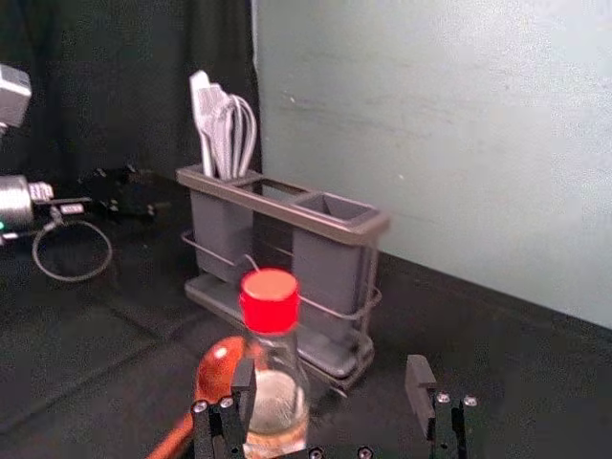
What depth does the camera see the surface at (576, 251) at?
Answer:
That's 70.8 centimetres.
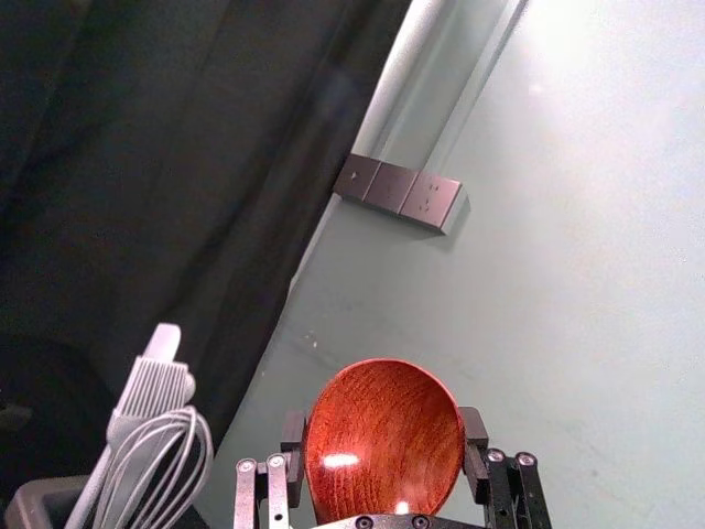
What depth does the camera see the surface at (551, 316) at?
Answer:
That's 63.3 centimetres.
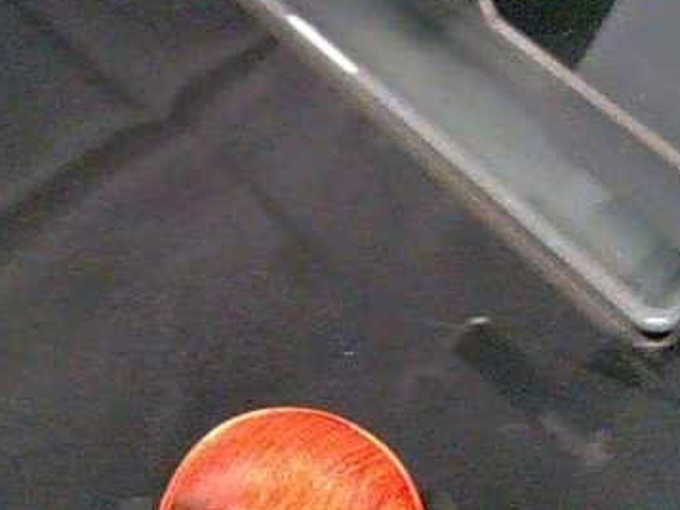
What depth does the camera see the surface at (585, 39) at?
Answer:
That's 34.6 centimetres.
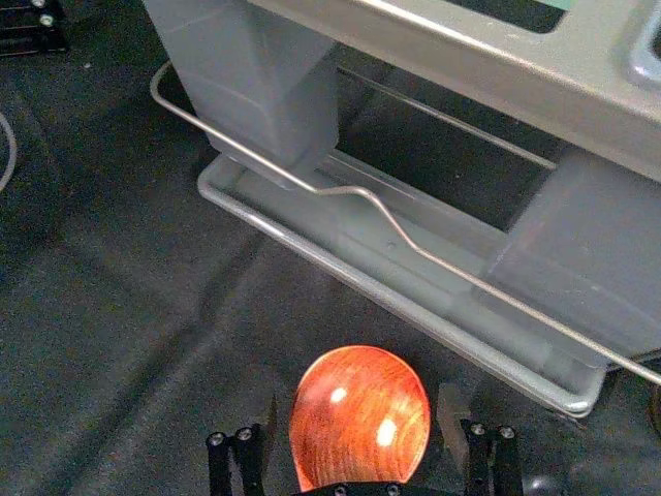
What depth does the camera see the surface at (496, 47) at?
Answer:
That's 7.6 centimetres.
